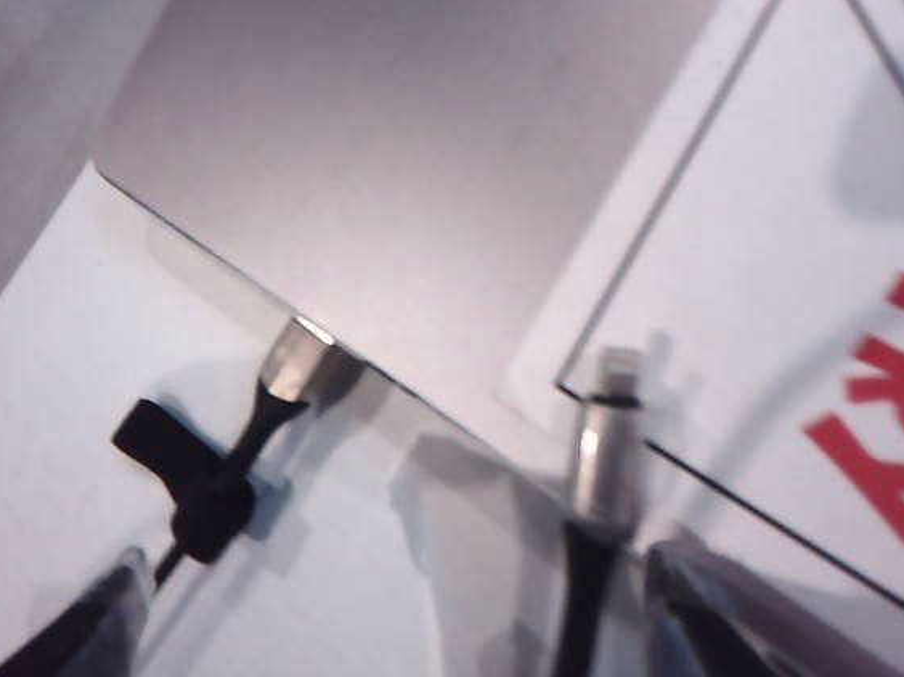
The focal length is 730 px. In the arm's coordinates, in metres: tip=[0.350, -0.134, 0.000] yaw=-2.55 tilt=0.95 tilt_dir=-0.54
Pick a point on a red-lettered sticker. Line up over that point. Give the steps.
Red-lettered sticker: at (829, 276)
Spot straight below the gripper: (524, 576)
Gap right in the image ≈ 0.055 m
Gap up in the image ≈ 0.042 m
Image right, in the arm's axes = (cos(yaw), sin(yaw)) = (cos(-2.55), sin(-2.55)) = (-0.830, -0.558)
Image up, in the arm's axes = (-sin(yaw), cos(yaw)) = (0.558, -0.830)
Move = gap right × image right + gap up × image up = 0.055 × (-0.830, -0.558) + 0.042 × (0.558, -0.830) = (-0.022, -0.066) m
Target = tip + move = (0.350, -0.134) + (-0.022, -0.066) = (0.328, -0.200) m
Distance to move = √((-0.022)² + (-0.066)²) = 0.070 m
Lined up before the move (within 0.02 m)? 0.070 ≥ 0.02, so no
